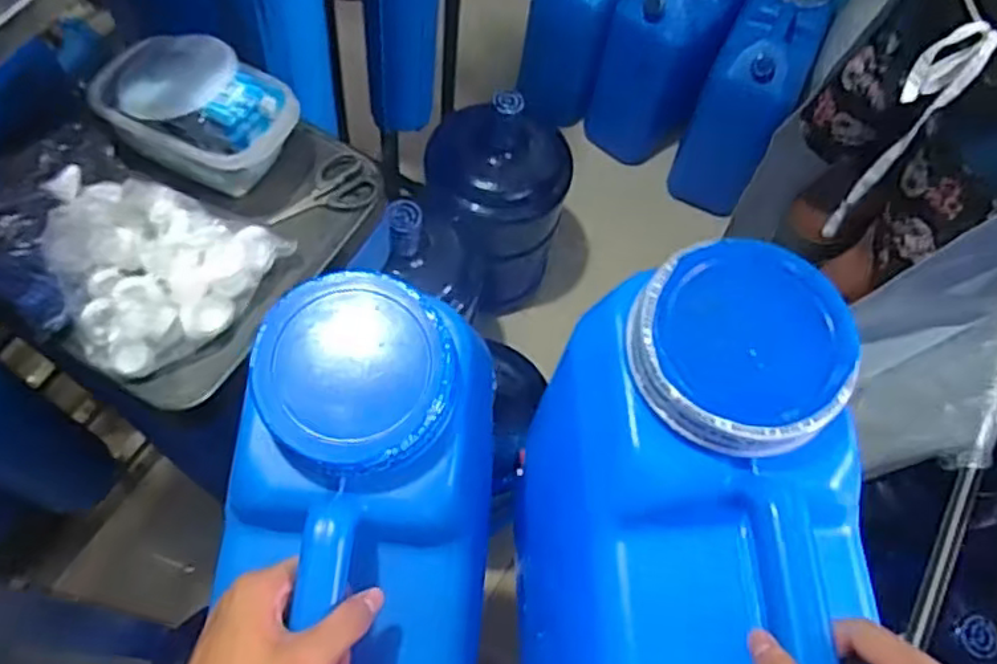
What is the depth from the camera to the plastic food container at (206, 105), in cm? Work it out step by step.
Edges: (118, 54), (275, 162)
Physical size parallel to the image plane ≈ 17.8 cm
Size in the image = √((275 − 118)² + (162 − 54)²) = 191 px
Focal length ≈ 760 px
Depth = focal length × physical size ÷ size in the image = 760 × 17.8 ÷ 191 = 70.8 cm
